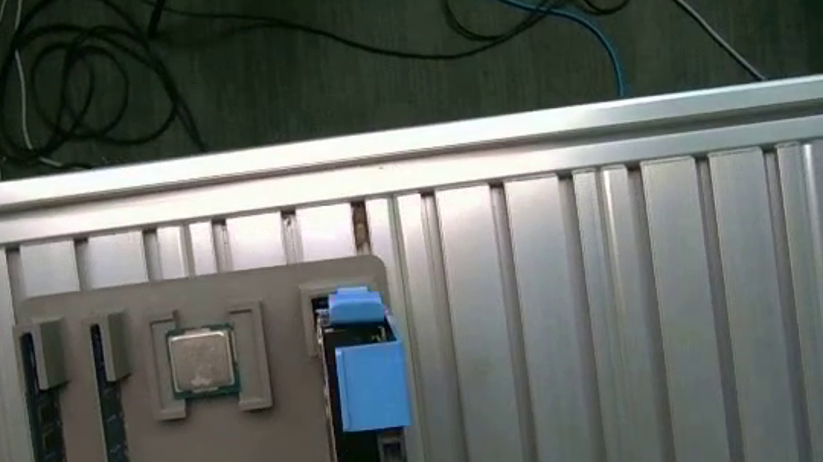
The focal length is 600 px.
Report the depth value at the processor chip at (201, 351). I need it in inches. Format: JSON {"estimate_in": 12.8}
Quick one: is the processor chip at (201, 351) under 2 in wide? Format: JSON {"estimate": true}
